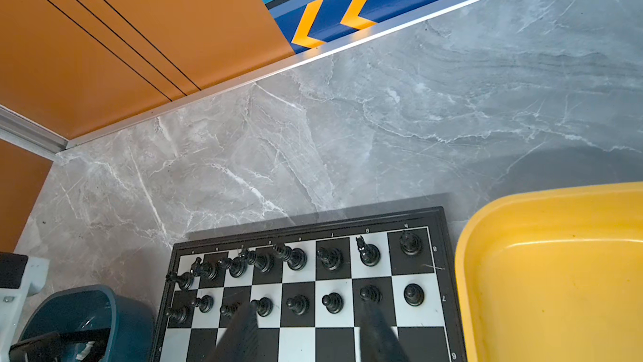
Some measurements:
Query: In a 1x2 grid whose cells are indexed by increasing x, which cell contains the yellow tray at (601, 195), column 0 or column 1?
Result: Column 1
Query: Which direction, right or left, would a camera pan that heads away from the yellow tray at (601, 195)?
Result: Left
